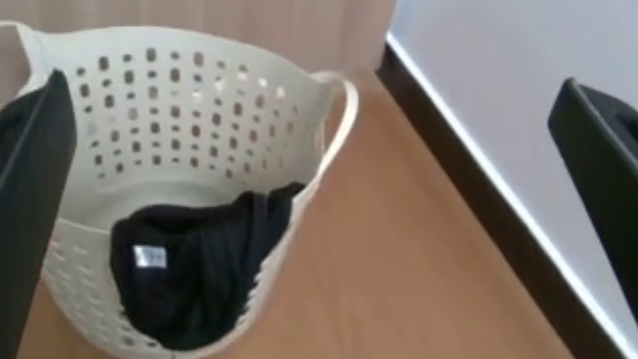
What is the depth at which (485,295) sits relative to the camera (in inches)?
41.95

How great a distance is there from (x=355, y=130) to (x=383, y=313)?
15.93 inches

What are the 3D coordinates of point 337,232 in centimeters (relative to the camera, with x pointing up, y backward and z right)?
(-8.7, -111.4, 2.9)

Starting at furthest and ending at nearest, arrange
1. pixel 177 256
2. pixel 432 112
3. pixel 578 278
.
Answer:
pixel 432 112 > pixel 578 278 > pixel 177 256

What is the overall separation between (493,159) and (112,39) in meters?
0.640

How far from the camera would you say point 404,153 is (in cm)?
126.3

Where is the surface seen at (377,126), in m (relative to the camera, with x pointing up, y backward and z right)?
(0.106, -1.306, 0.115)

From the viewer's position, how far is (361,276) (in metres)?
1.059

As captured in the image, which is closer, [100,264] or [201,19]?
[100,264]

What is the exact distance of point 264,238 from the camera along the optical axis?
25.62 inches

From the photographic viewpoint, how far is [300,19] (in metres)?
1.237

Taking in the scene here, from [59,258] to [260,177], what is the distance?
0.376 m

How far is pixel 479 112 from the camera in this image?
3.672 feet

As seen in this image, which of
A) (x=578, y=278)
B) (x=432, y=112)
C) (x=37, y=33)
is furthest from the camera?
(x=432, y=112)

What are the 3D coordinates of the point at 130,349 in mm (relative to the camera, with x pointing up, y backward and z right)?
(-222, -853, -247)

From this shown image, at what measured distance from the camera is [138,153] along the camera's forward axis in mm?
1038

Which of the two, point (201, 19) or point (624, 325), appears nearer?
point (624, 325)

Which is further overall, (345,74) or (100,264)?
(345,74)

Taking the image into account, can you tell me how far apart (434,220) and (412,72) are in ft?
1.001

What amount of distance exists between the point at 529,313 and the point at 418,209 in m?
0.245

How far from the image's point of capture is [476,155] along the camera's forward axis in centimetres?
114.3

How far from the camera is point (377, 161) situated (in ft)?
4.075

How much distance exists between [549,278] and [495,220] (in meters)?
0.137
